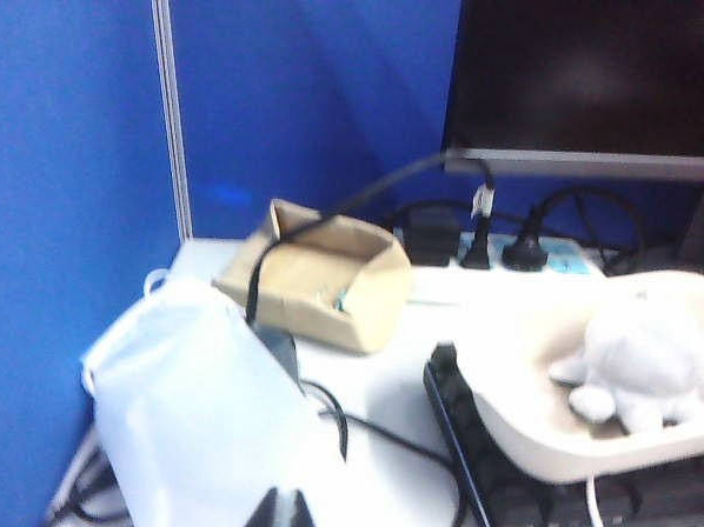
Do we move right or left to line up with the white plastic bag @ (199, 425)?
Left
How far the fingers are from the octopus @ (639, 354)? Roughly is fine. Write numbers in words.
Nine inches
How far forward until the jaws are level with the white plastic bag @ (199, 425)? Roughly is fine. Write numbers in words.
Five inches
